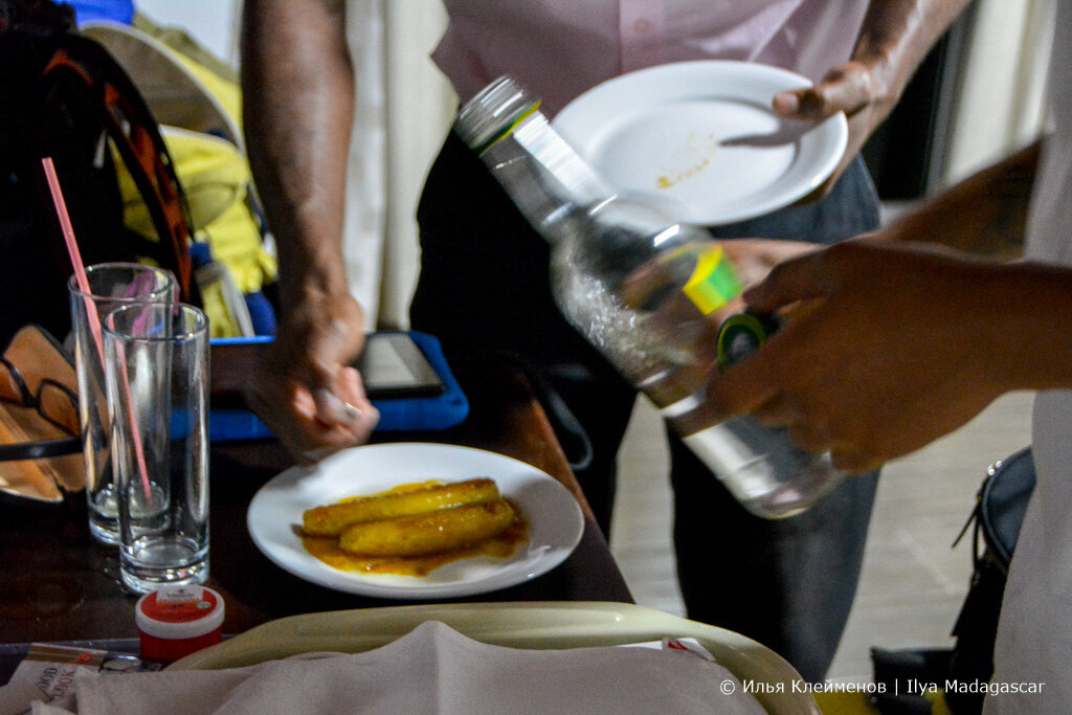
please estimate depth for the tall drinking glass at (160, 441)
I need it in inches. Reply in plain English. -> Seen from the camera, the tall drinking glass at (160, 441) lies at a depth of 32.4 inches.
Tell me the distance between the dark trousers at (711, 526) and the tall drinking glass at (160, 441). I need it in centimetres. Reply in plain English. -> Straight-line distance, the dark trousers at (711, 526) to the tall drinking glass at (160, 441): 50.8 centimetres.
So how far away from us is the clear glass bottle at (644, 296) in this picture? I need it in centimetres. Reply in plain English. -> From the viewpoint of this photo, the clear glass bottle at (644, 296) is 85.2 centimetres away.
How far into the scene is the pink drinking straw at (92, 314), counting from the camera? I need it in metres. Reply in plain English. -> The pink drinking straw at (92, 314) appears at a camera distance of 0.833 metres.
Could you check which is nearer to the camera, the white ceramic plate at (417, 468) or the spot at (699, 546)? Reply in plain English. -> Of the white ceramic plate at (417, 468) and the spot at (699, 546), the lower depth value goes to the white ceramic plate at (417, 468).
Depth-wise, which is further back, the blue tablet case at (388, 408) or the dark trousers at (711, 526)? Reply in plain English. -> From the camera's viewpoint, the farther of the blue tablet case at (388, 408) and the dark trousers at (711, 526) is the dark trousers.
